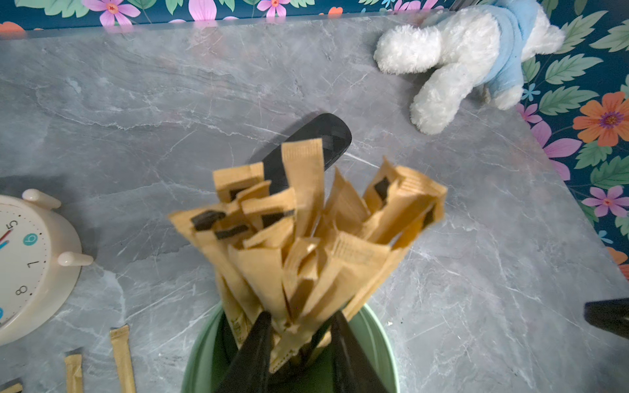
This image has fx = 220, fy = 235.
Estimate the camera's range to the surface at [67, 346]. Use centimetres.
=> about 20.3 cm
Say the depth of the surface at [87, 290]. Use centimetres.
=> about 21.8 cm
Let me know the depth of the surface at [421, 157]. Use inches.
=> about 14.4 in
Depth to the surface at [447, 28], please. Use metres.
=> about 0.355 m
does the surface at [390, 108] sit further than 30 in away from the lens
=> no
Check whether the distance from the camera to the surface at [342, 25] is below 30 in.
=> yes
